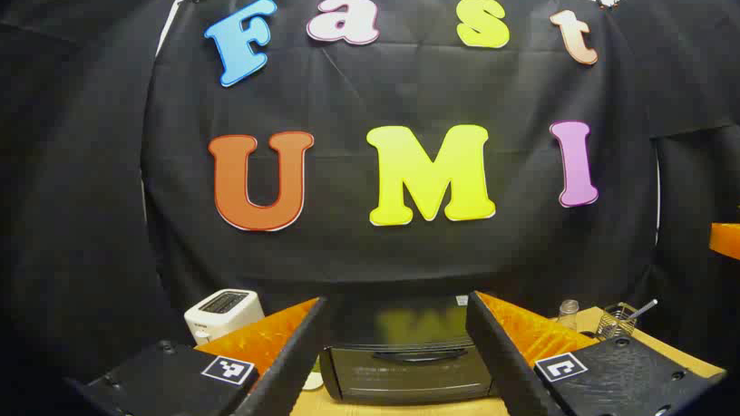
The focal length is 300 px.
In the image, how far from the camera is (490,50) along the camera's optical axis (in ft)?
2.348

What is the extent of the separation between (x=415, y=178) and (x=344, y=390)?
1.919ft

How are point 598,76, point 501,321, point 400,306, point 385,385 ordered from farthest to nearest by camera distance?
point 598,76, point 400,306, point 385,385, point 501,321

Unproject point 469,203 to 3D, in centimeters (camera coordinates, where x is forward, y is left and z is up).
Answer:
(73.8, -26.3, 1.0)

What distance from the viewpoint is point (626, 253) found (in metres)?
0.685

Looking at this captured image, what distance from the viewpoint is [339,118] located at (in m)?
0.754

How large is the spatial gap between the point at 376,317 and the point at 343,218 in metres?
0.319

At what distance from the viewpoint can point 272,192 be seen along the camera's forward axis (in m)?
0.735

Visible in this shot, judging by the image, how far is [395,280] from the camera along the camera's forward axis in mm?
713

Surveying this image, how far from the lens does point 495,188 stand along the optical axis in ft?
2.414

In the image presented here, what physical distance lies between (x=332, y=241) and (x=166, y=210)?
502mm

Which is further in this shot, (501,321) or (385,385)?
(385,385)

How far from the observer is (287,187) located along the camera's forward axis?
0.734 metres

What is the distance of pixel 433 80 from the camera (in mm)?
742

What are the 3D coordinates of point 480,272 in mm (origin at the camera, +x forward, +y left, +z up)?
(713, -286, -201)

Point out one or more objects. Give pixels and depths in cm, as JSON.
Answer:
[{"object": "black electric oven", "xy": [406, 362], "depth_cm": 35.6}, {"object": "white toaster", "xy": [224, 313], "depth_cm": 53.3}]

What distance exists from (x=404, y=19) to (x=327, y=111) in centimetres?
43.1

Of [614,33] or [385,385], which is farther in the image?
[614,33]
